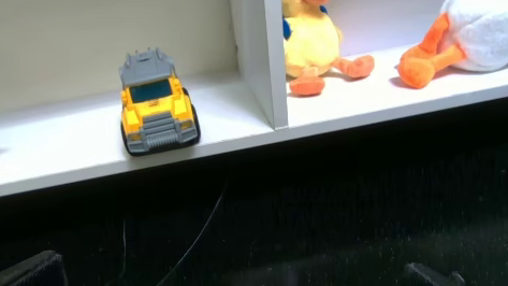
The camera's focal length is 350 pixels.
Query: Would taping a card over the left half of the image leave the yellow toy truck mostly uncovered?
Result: No
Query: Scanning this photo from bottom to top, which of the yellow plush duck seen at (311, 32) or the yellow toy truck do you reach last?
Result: The yellow plush duck
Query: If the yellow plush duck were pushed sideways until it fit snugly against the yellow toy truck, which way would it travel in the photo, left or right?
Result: Left
